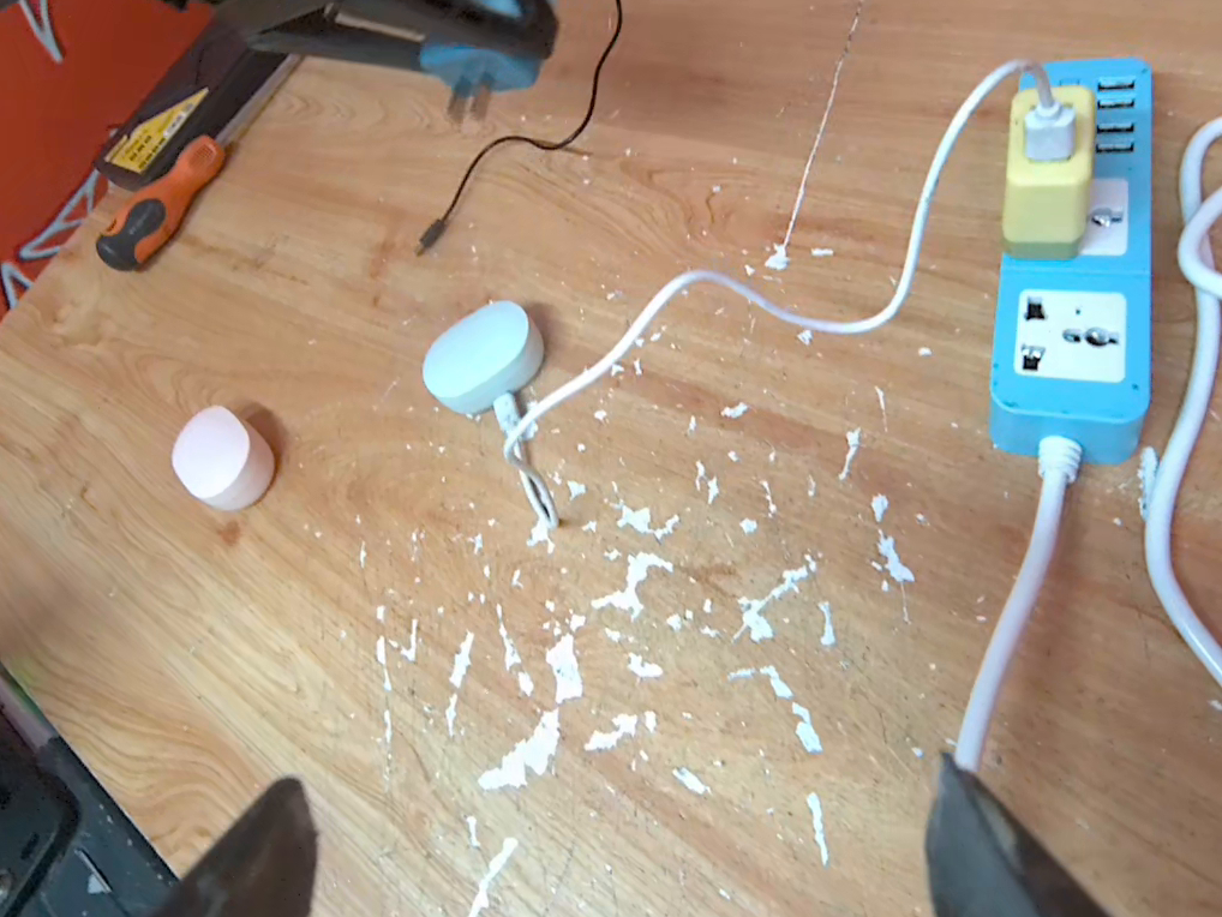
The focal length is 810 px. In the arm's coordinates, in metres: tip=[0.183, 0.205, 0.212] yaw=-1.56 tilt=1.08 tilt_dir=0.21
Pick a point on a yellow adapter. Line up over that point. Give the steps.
Yellow adapter: at (1047, 185)
Where the gripper would land: (852, 892)
Gap right in the image ≈ 0.101 m
Gap up in the image ≈ 0.186 m
Image right, in the arm's axes = (cos(yaw), sin(yaw)) = (cos(-1.56), sin(-1.56)) = (0.011, -1.000)
Image up, in the arm's axes = (-sin(yaw), cos(yaw)) = (1.000, 0.011)
Move = gap right * image right + gap up * image up = 0.101 * (0.011, -1.000) + 0.186 * (1.000, 0.011) = (0.187, -0.099) m
Goal = tip + move = (0.183, 0.205) + (0.187, -0.099) = (0.370, 0.106) m
Length of the move = sqrt(0.187^2 + (-0.099)^2) = 0.212 m
Lined up to begin with (within 0.02 m)? 0.212 >= 0.02, so no
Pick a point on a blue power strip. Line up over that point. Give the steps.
Blue power strip: at (1071, 381)
Where the gripper would land: (852, 892)
Gap right in the image ≈ 0.099 m
Gap up in the image ≈ 0.139 m
Image right, in the arm's axes = (cos(yaw), sin(yaw)) = (cos(-1.56), sin(-1.56)) = (0.011, -1.000)
Image up, in the arm's axes = (-sin(yaw), cos(yaw)) = (1.000, 0.011)
Move = gap right * image right + gap up * image up = 0.099 * (0.011, -1.000) + 0.139 * (1.000, 0.011) = (0.140, -0.097) m
Goal = tip + move = (0.183, 0.205) + (0.140, -0.097) = (0.323, 0.108) m
Length of the move = sqrt(0.140^2 + (-0.097)^2) = 0.170 m
Lined up to begin with (within 0.02 m)? 0.170 >= 0.02, so no
